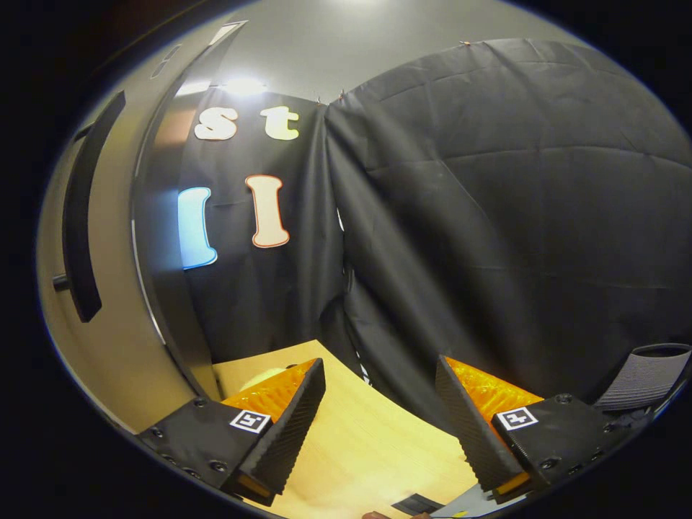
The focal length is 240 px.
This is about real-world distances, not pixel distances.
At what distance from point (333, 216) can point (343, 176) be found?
0.659ft

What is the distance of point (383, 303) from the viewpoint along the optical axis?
856 millimetres

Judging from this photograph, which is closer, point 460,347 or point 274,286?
point 460,347

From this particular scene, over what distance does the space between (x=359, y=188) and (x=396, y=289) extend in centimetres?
46.2

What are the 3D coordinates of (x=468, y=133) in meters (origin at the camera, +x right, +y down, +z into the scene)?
(0.325, -0.407, 0.484)

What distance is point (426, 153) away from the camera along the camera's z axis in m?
0.609

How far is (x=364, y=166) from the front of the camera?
2.697ft

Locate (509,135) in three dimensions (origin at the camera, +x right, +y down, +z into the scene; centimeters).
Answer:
(40.0, -36.9, 39.3)

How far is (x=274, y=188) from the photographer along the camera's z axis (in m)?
0.800

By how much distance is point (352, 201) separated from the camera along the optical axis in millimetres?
884

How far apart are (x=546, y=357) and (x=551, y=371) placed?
0.060 meters

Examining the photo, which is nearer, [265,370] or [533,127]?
[533,127]

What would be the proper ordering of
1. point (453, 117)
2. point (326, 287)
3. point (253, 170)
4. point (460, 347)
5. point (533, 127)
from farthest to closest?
point (326, 287)
point (253, 170)
point (460, 347)
point (453, 117)
point (533, 127)

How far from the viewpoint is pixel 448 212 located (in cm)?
58.9

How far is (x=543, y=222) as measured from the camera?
38.8 cm

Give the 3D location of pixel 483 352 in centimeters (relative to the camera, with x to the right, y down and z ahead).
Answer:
(41.3, 32.7, 56.0)

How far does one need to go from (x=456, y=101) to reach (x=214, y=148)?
0.821 meters

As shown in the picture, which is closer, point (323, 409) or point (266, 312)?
point (323, 409)

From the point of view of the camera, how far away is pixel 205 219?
620mm

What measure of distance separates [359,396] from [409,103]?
1.067 m

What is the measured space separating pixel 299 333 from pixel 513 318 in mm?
797

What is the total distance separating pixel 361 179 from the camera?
856 mm

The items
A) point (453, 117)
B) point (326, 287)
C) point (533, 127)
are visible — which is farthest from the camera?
point (326, 287)
